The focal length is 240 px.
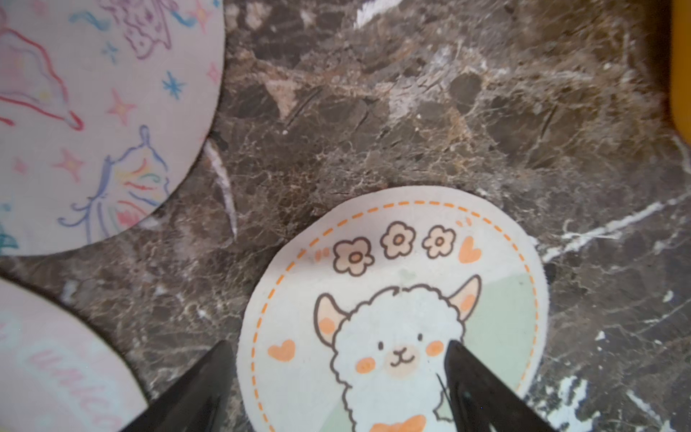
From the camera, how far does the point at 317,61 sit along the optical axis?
102 mm

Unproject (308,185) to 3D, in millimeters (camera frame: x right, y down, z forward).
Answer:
(-15, -13, 112)

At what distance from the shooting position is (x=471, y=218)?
0.410 feet

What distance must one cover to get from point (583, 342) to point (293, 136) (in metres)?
0.215

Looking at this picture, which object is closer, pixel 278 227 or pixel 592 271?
pixel 278 227

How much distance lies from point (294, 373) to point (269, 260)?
6.0cm

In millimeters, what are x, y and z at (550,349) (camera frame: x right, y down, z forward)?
(134, 80, 154)

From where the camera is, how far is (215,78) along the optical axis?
0.097 metres

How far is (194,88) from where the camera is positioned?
9.6cm

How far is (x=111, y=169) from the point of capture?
0.097 meters

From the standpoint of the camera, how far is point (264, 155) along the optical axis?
0.349ft

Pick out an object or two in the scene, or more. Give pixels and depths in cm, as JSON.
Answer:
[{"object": "butterfly coaster", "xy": [93, 112], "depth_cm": 9.2}, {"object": "alpaca coaster", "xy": [396, 318], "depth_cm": 13.1}]

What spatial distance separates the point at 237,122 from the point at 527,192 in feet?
0.484

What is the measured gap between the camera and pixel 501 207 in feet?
0.423

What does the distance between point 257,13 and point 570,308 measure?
0.223 m

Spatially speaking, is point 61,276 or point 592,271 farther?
point 592,271

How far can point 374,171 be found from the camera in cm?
11.5

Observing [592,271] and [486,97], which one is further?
[592,271]
